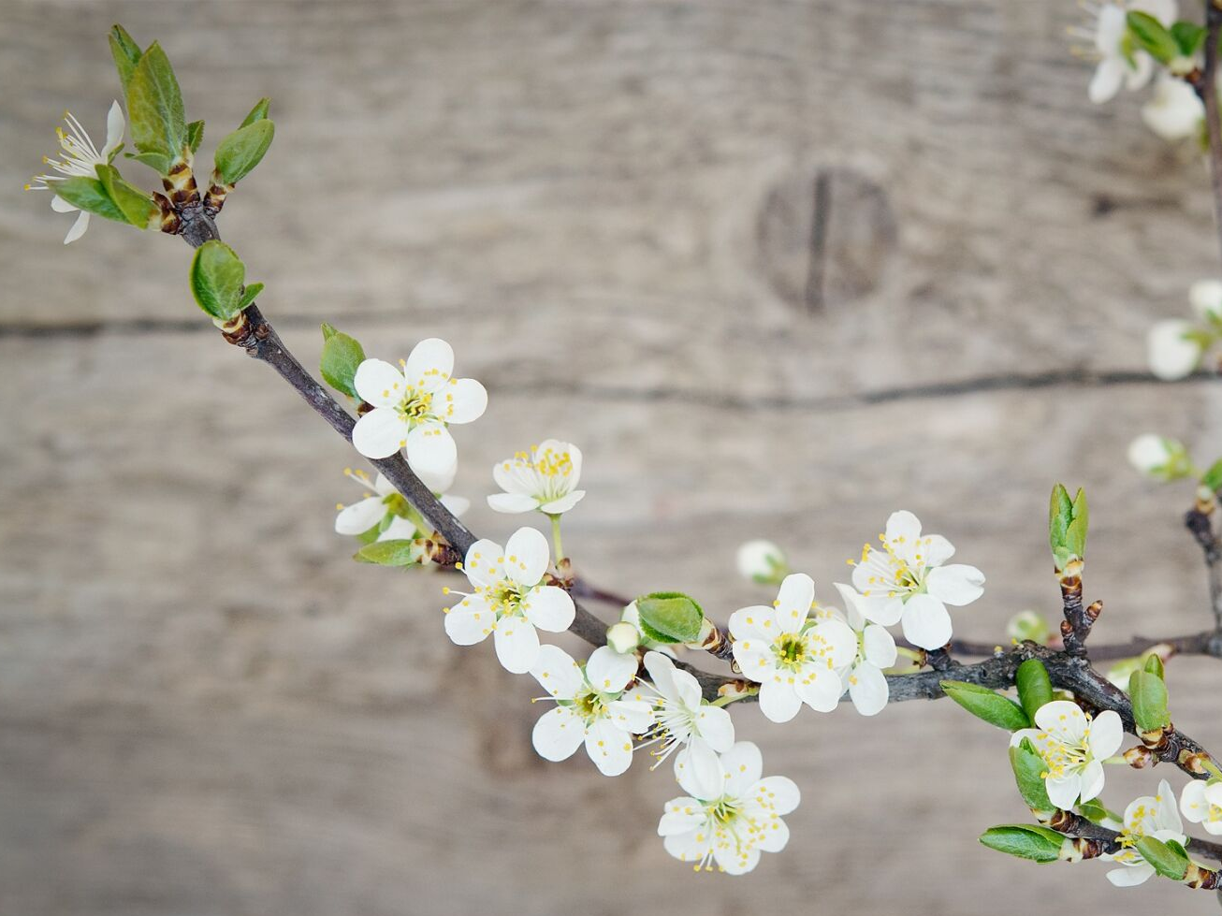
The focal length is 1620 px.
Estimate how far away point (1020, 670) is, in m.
0.270
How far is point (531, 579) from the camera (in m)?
0.263
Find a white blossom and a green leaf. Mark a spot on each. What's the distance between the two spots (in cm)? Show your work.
White blossom: pixel (509, 599), depth ≈ 26.4 cm
Green leaf: pixel (155, 106), depth ≈ 24.5 cm
Offset across the image ≈ 9.0 cm
Depth offset = 26.4 − 24.5 = 1.9 cm
Distance = √(offset across the image² + depth offset²) = √(9.0² + 1.9²) = 9.2 cm
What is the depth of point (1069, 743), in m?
0.265
